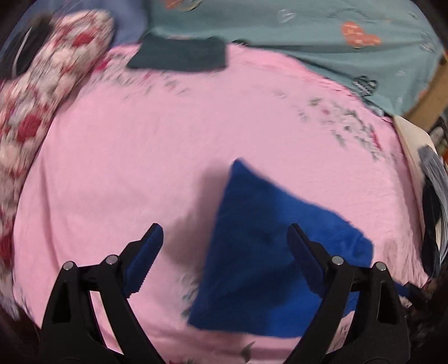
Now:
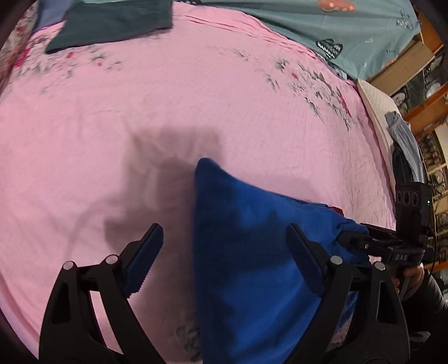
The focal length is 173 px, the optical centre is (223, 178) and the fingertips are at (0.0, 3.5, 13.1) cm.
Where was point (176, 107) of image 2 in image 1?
[225, 129]
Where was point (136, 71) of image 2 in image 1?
[199, 99]
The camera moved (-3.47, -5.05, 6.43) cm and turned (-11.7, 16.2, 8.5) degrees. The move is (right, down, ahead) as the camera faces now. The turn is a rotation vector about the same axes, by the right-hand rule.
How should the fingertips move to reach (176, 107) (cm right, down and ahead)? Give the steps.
In image 1: (225, 129)
Lens distortion: too large to triangulate
Depth: about 18.5 cm
Right of the camera: about -5.5 cm
Down from the camera: about -8.3 cm
From the fingertips = (right, down, depth) - fingertips = (-5.5, -8.3, 18.5) - (0.0, 3.5, 13.1) = (-5.5, -11.8, 5.4) cm
Between the fingers? no
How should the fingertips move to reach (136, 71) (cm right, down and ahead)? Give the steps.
In image 1: (199, 99)
Lens distortion: too large to triangulate
Depth: about 17.9 cm
Right of the camera: about -11.8 cm
Down from the camera: about -14.5 cm
From the fingertips = (right, down, depth) - fingertips = (-11.8, -14.5, 17.9) - (0.0, 3.5, 13.1) = (-11.8, -18.0, 4.8) cm
Between the fingers? no
